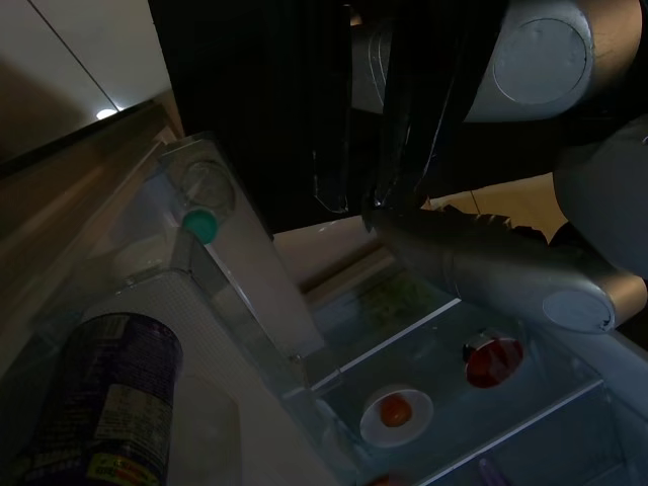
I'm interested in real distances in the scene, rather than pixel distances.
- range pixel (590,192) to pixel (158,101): 0.738 m
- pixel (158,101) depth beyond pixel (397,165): 0.682 m
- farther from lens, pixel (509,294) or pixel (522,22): Pixel (509,294)
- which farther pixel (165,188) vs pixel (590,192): Pixel (165,188)
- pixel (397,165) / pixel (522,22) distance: 0.263 m
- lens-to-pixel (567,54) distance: 0.268 m
